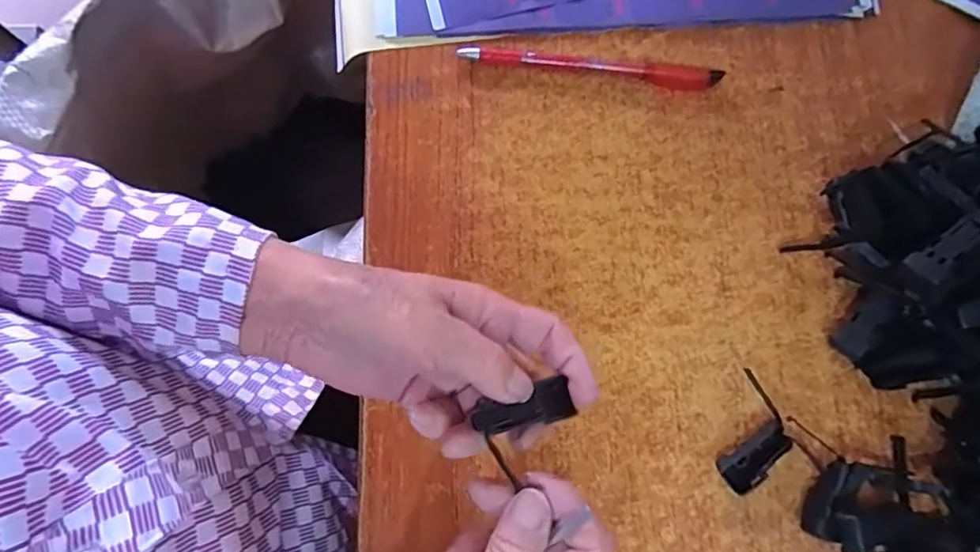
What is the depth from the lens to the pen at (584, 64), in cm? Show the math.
Edges: (457, 55), (720, 81)
True span parallel to the image plane ≈ 17.8 cm
Span in pixels = √((720 - 457)² + (81 - 55)²) = 264 px
Focal length ≈ 570 px
Distance from the camera = focal length × true span / span in pixels = 570 × 17.8 / 264 = 38.4 cm
